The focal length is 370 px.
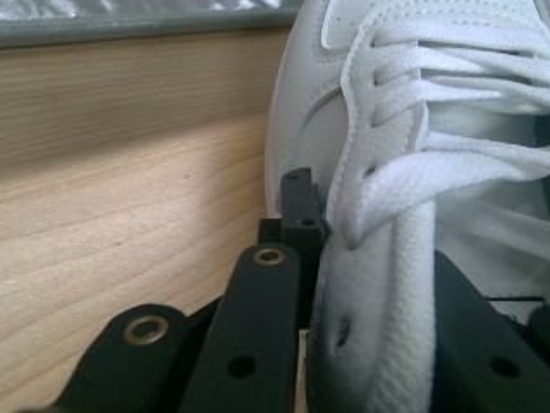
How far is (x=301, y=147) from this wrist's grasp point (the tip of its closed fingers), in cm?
3.1

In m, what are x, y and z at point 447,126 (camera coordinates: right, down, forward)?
(0.045, -0.021, 0.094)

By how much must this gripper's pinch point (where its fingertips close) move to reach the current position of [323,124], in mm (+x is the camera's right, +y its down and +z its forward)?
(-2, -32, 0)

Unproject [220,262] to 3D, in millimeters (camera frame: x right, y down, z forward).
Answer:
(-22, 23, 156)

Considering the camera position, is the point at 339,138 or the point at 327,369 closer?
the point at 327,369

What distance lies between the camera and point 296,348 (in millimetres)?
58

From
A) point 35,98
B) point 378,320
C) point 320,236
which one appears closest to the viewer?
point 378,320

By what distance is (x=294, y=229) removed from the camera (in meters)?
0.09

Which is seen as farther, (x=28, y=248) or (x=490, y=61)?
(x=28, y=248)

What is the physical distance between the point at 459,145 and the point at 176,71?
0.14 metres

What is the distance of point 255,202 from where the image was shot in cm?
17.3

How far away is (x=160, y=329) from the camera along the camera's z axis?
63 millimetres

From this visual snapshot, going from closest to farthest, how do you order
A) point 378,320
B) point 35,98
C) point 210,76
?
1. point 378,320
2. point 35,98
3. point 210,76

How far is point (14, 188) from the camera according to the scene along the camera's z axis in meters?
0.14

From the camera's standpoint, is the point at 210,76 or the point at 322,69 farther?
the point at 210,76

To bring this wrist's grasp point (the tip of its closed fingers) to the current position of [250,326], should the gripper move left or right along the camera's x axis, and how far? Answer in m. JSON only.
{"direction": "left", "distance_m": 0.021}

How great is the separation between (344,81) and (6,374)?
131 mm

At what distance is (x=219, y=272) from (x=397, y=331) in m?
0.10

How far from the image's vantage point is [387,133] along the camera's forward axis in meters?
0.09

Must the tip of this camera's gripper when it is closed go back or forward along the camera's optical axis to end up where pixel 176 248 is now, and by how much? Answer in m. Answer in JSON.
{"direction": "forward", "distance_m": 0.038}

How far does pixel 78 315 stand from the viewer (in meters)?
0.13

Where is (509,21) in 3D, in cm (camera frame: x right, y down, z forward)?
(6.9, -5.4, 10.4)

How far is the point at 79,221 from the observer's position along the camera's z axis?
140 mm

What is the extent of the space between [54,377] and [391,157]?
12.0 centimetres

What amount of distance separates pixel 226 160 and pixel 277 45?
88 mm

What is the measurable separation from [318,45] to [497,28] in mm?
55

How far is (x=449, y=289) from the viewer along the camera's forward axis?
0.217 feet
